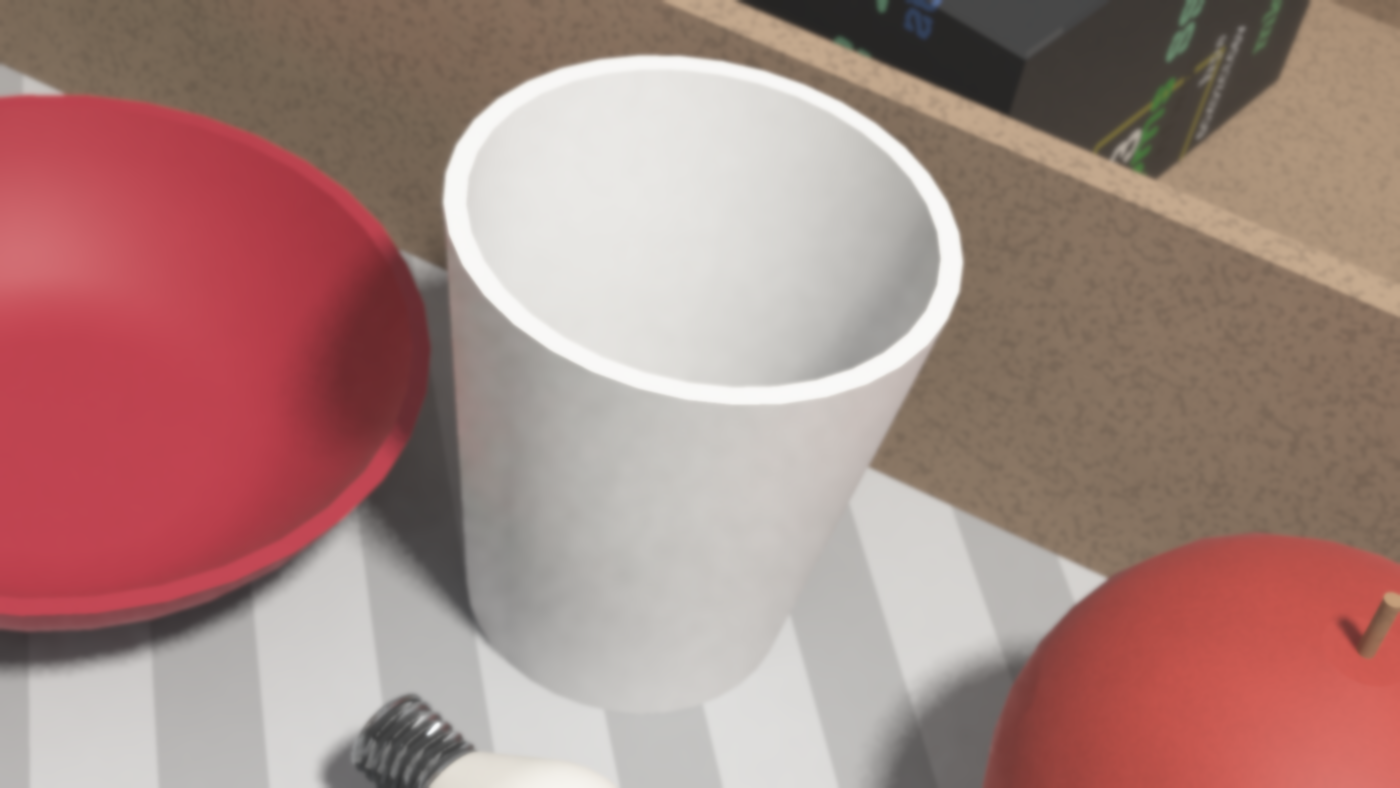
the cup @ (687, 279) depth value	39.7 cm
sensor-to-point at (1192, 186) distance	50.3 cm
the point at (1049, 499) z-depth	42.1 cm
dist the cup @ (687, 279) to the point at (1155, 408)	7.7 cm
